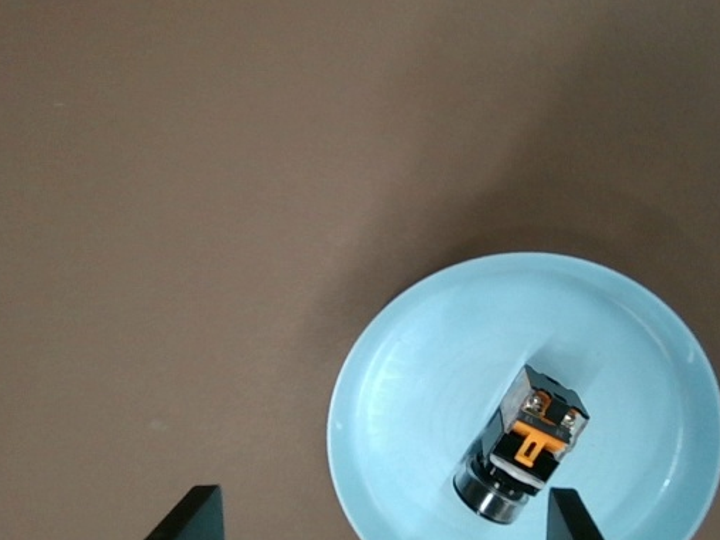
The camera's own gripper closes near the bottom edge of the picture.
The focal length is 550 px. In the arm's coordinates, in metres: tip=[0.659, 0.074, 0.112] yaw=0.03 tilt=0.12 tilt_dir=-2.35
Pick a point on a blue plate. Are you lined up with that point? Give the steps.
Blue plate: pixel (402, 432)
Spot straight below the gripper: (419, 400)
Gap right in the picture ≈ -0.009 m
Gap up in the picture ≈ -0.017 m
Picture right, in the arm's axes = (cos(yaw), sin(yaw)) = (cos(0.03), sin(0.03)) = (1.000, 0.030)
Picture up, in the arm's axes = (-sin(yaw), cos(yaw)) = (-0.030, 1.000)
Move = gap right × picture right + gap up × picture up = -0.009 × (1.000, 0.030) + (-0.017) × (-0.030, 1.000) = (-0.008, -0.017) m
Goal = tip + move = (0.659, 0.074) + (-0.008, -0.017) = (0.651, 0.057) m
Length of the move = √((-0.008)² + (-0.017)²) = 0.019 m
Lined up (within 0.02 m)? 0.019 < 0.02, so yes
